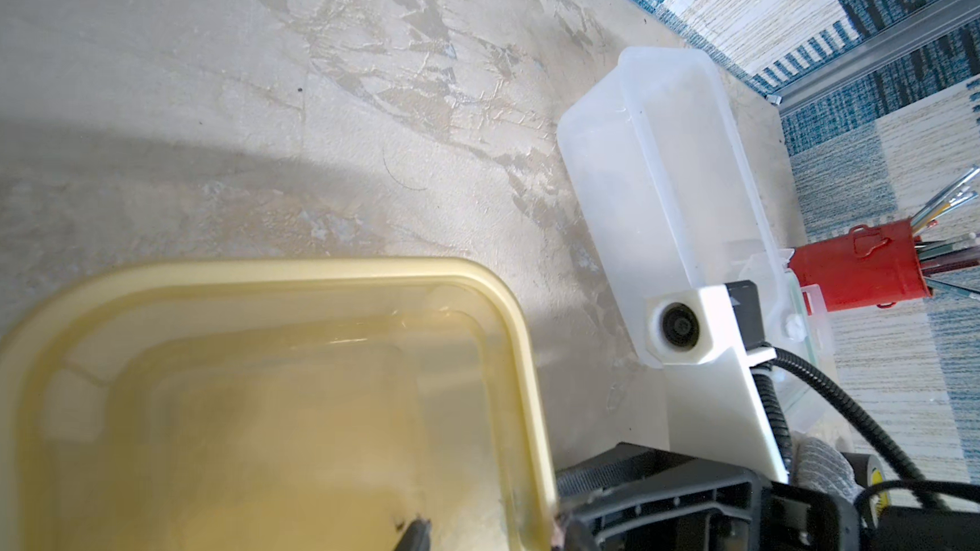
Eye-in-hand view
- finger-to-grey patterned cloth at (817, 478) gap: 13 centimetres
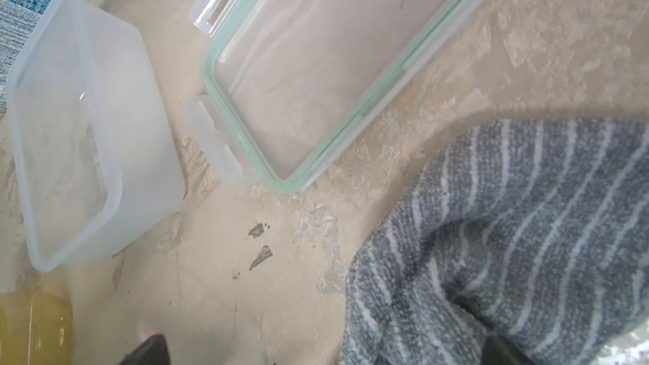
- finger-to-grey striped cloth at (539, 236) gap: 11 centimetres
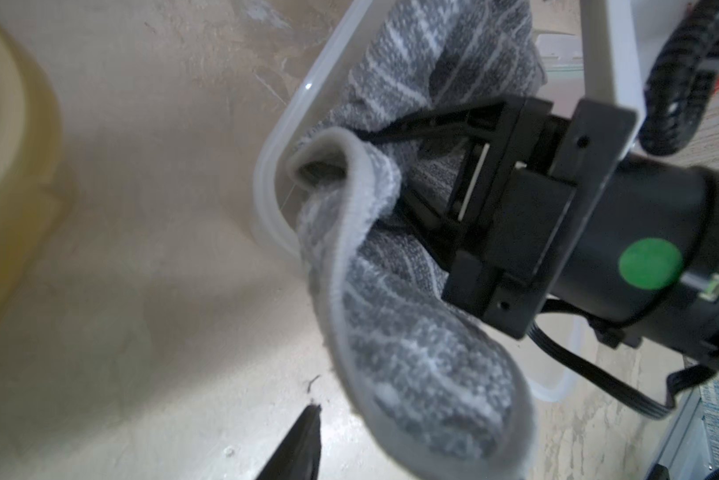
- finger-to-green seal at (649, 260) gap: 9 centimetres
